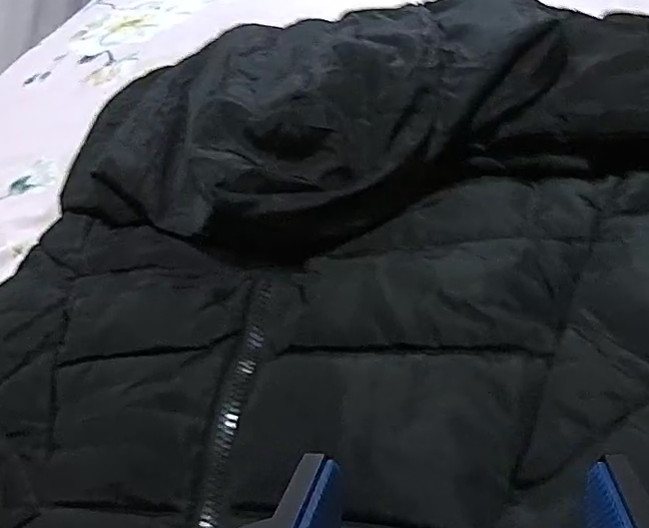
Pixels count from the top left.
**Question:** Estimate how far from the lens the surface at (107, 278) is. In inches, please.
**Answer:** 13.4 in from the camera.

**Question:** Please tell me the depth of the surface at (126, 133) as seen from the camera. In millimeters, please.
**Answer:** It's about 419 mm away.

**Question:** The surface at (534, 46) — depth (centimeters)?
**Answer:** Close to 33.1 cm.

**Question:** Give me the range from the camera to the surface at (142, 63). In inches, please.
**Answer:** Approximately 26.3 in.

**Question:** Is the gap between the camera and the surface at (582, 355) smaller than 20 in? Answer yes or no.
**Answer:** yes

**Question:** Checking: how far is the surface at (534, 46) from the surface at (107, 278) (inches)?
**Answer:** Best guess: 10.9 in.

